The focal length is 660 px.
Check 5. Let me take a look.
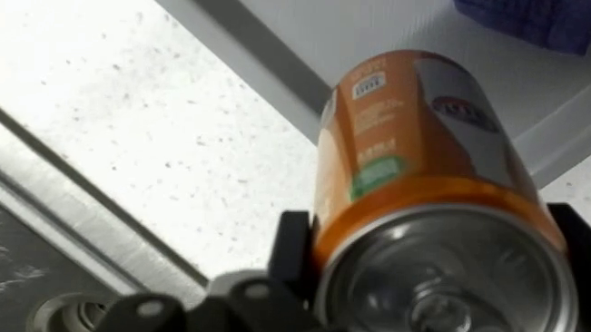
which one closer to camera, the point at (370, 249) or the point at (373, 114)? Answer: the point at (370, 249)
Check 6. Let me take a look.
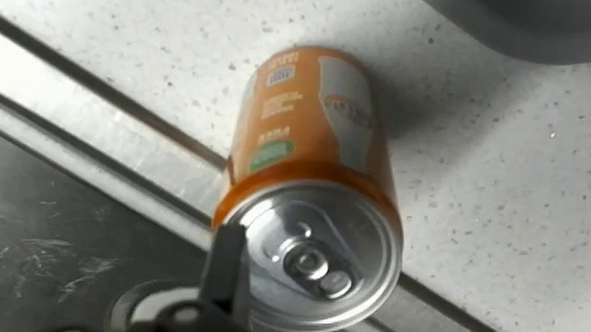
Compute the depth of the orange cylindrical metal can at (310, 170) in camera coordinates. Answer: 7.0 inches
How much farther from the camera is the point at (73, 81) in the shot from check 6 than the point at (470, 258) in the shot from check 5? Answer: 5.5 inches
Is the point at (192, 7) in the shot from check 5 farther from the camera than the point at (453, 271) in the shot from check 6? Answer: no
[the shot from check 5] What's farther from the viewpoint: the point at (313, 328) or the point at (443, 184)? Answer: the point at (443, 184)
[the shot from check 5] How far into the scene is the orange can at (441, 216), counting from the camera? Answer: 5.2 inches
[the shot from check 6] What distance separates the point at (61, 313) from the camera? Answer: 20.3 inches
